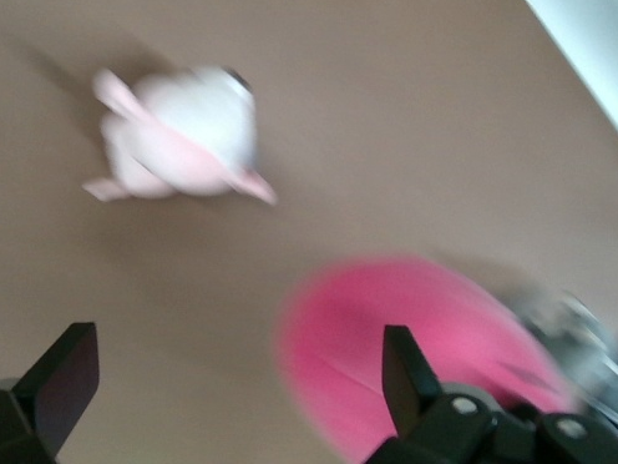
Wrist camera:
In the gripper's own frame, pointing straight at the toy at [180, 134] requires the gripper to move up.
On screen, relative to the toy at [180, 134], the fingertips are lower.
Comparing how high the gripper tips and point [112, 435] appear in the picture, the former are higher.
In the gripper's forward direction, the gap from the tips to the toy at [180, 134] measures 22.7 centimeters.
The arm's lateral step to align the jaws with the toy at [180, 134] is 6.2 centimeters to the left.
